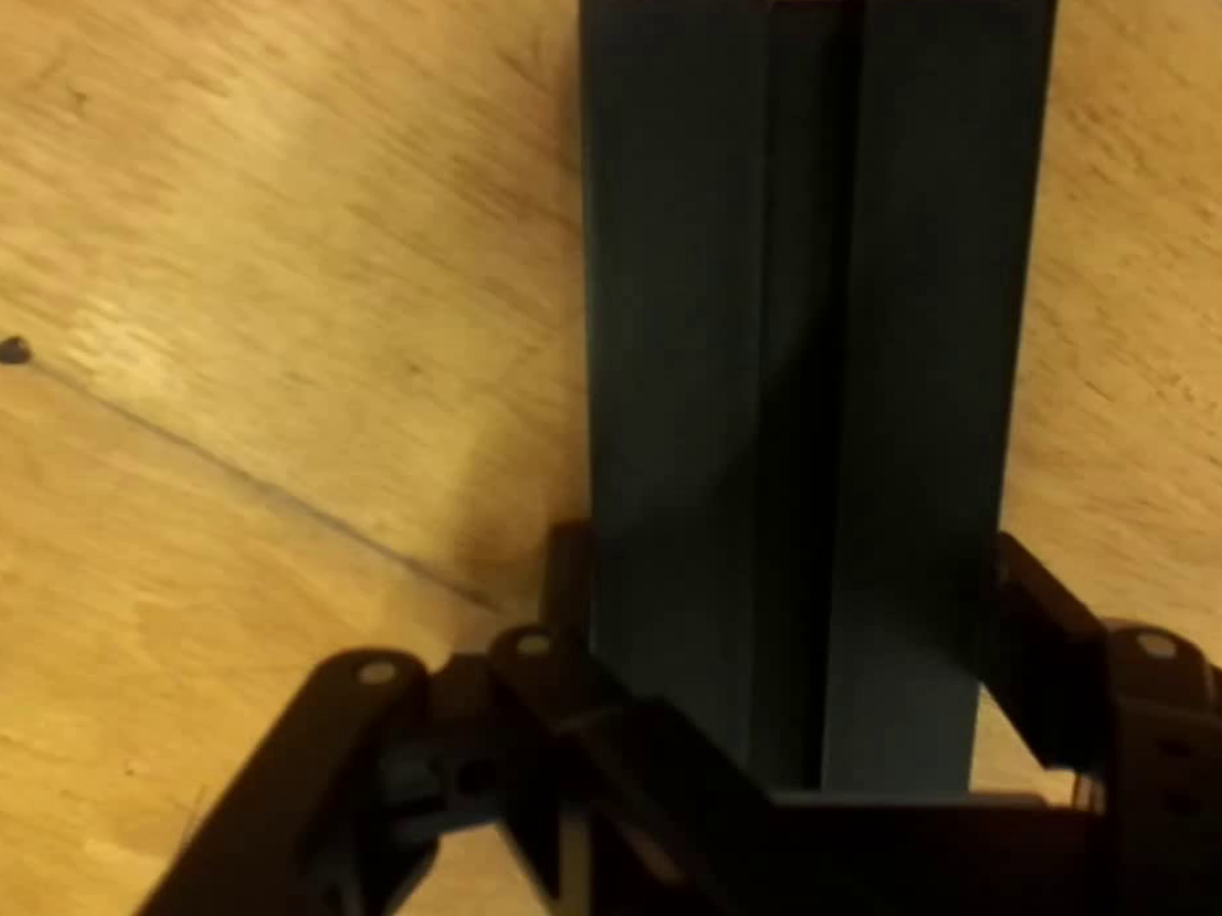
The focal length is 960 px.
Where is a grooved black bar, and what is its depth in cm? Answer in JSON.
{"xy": [953, 58], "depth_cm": 12.7}
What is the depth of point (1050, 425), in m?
0.161
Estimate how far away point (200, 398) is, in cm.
15.2
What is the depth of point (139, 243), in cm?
14.5
